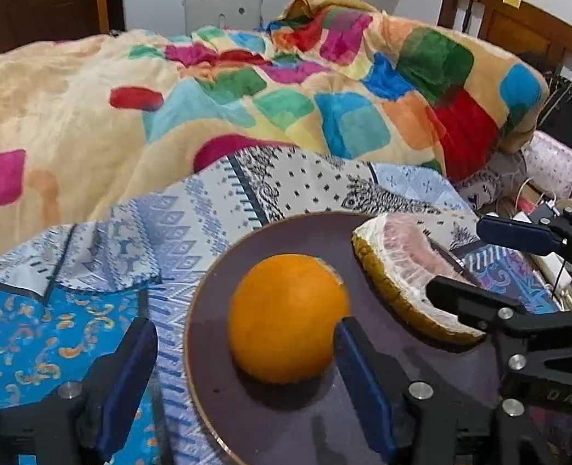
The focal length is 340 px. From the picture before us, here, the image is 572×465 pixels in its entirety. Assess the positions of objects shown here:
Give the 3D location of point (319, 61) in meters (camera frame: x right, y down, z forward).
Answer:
(0.092, -0.424, 0.763)

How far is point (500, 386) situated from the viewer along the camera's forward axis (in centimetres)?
10.2

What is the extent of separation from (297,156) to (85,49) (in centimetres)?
60.4

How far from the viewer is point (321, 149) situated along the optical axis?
434 mm

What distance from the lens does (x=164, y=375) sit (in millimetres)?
169

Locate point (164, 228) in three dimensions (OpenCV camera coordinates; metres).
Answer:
(-0.120, -0.004, 0.321)

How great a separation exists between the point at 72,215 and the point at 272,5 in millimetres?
1861

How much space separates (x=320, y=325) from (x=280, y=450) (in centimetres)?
6.5

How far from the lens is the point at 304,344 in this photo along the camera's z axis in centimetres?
14.5

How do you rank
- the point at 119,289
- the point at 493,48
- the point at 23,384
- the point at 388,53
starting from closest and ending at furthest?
1. the point at 23,384
2. the point at 119,289
3. the point at 493,48
4. the point at 388,53

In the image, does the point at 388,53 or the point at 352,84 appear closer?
the point at 352,84

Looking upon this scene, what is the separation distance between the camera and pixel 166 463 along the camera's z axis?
5.27 inches

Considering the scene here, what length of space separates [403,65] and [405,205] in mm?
451

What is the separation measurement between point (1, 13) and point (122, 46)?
1992mm

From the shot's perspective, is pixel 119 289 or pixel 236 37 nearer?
pixel 119 289

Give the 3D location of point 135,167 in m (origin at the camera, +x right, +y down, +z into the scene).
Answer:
(-0.167, -0.074, 0.347)

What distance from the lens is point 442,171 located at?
1.658ft

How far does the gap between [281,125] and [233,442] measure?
0.399 m

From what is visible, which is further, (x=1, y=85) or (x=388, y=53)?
(x=388, y=53)

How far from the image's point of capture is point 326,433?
0.150 meters

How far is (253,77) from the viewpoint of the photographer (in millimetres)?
544

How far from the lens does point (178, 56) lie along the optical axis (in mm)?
693

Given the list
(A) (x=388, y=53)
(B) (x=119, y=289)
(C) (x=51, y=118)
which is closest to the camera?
(B) (x=119, y=289)
